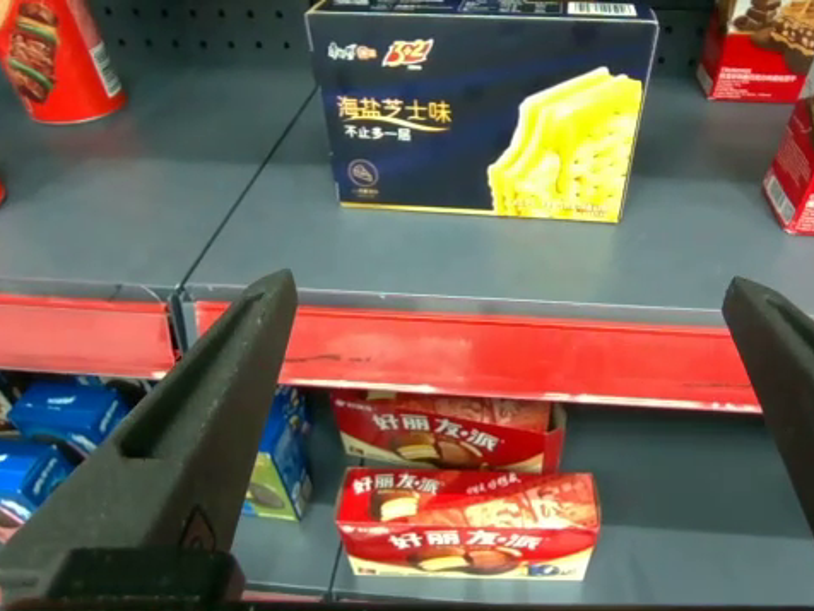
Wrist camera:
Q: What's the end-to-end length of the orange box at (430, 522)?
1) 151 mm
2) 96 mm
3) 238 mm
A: 3) 238 mm
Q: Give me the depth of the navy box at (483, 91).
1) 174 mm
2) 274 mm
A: 2) 274 mm
